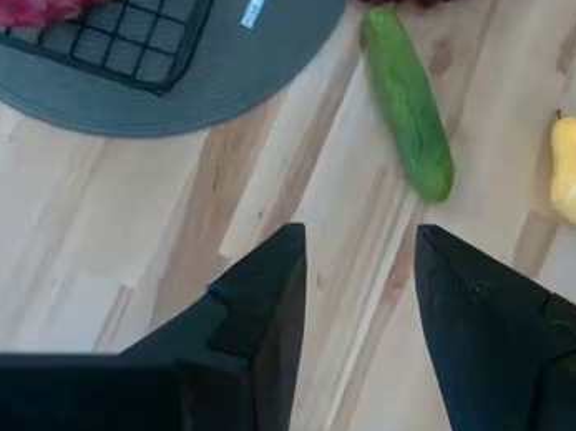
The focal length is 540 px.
Suppose a camera move to centre the cucumber is too large. Which side of centre will the cucumber end up on, right or left?
Answer: left
Which side of the cucumber do I nudge, left or right, so it ends up farther from the middle of the image?
Answer: left
